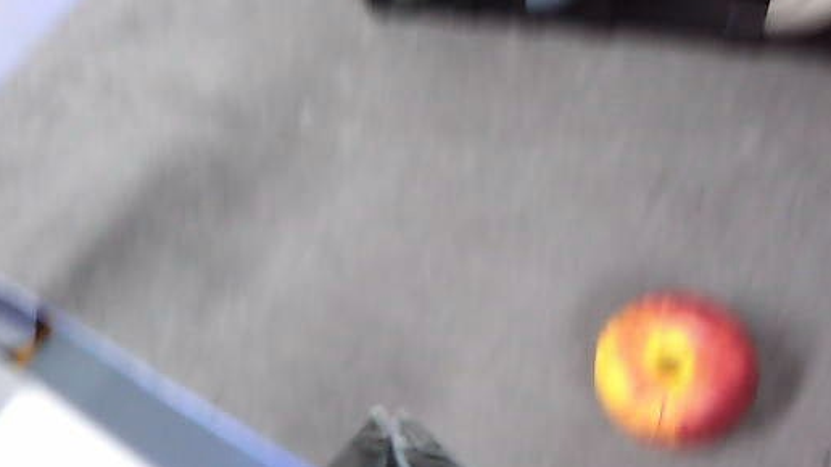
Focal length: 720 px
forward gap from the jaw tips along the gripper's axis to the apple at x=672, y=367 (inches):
7
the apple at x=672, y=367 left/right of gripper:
right
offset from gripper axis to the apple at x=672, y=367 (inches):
5 right; 3 down
